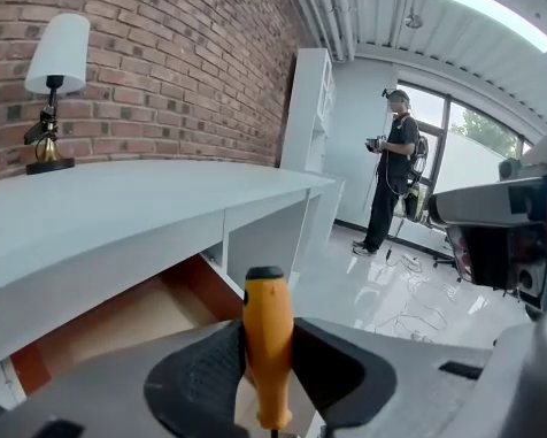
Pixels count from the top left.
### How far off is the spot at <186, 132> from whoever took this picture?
~72.1 cm

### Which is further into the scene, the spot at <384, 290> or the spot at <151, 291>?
The spot at <384, 290>

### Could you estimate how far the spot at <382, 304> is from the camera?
~110.1 cm

